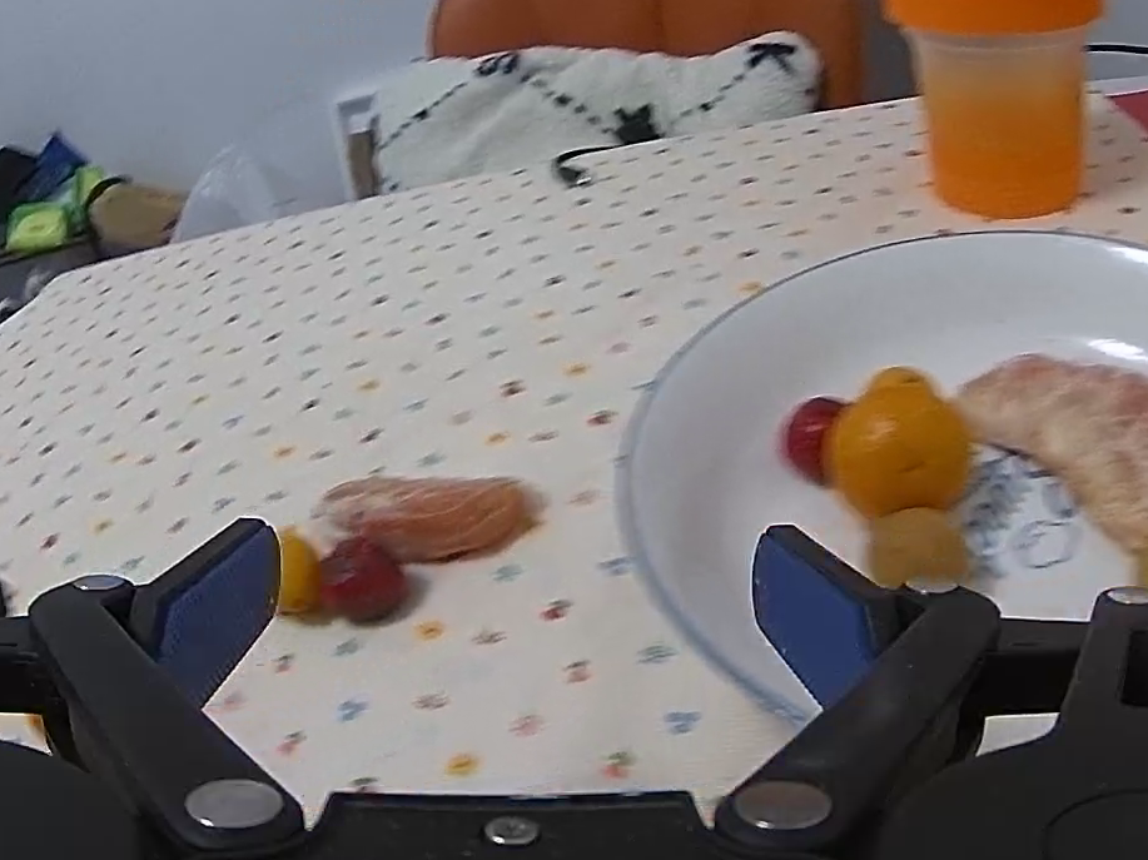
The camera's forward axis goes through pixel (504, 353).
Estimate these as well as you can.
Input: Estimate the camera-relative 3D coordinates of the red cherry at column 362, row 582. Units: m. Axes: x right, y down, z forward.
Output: (-0.043, 0.078, 0.260)
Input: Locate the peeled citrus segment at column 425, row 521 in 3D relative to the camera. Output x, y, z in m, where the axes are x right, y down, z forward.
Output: (-0.026, 0.063, 0.275)
